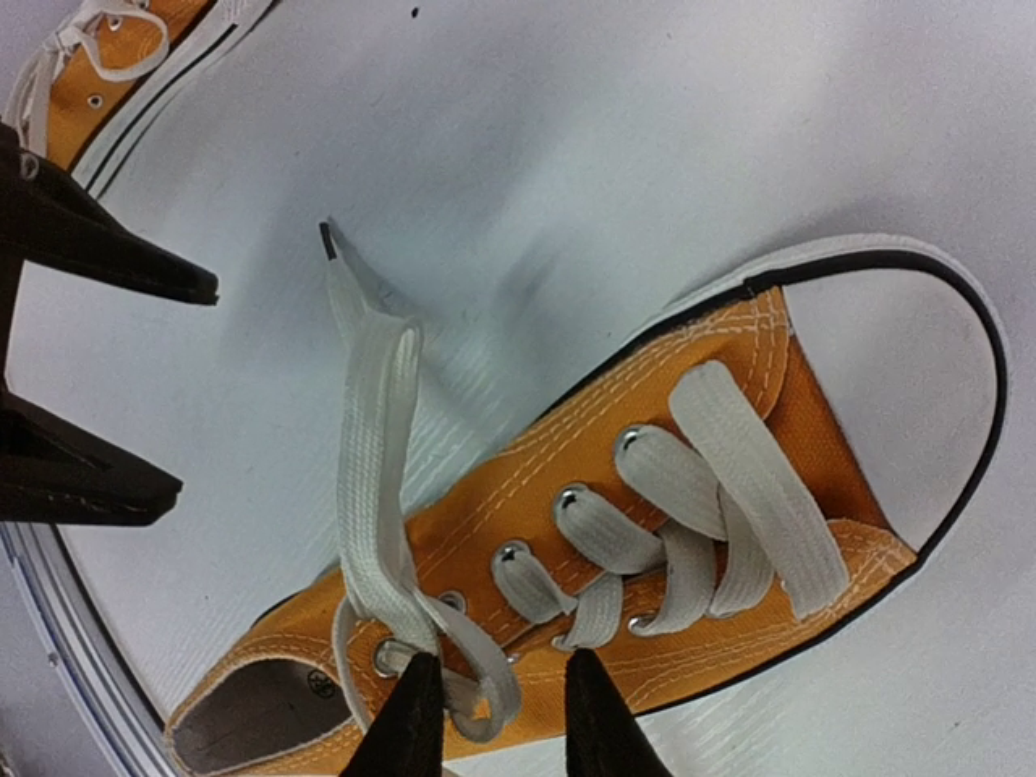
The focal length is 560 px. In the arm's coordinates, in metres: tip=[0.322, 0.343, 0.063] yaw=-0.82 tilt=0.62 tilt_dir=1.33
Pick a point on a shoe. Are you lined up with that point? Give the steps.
Shoe: at (771, 457)
Spot straight below the gripper: (518, 668)
Offset right in the image ≈ 0.042 m
Offset up in the image ≈ 0.040 m
Image right, in the arm's axes = (cos(yaw), sin(yaw)) = (cos(-0.82), sin(-0.82)) = (0.682, -0.731)
Image up, in the arm's axes = (-sin(yaw), cos(yaw)) = (0.731, 0.682)
Move = offset right · image right + offset up · image up = 0.042 · (0.682, -0.731) + 0.040 · (0.731, 0.682) = (0.058, -0.003) m
Goal = tip + move = (0.322, 0.343) + (0.058, -0.003) = (0.380, 0.340) m
Length of the move = √(0.058² + (-0.003)²) = 0.058 m
Lined up (within 0.02 m)? 0.058 ≥ 0.02, so no
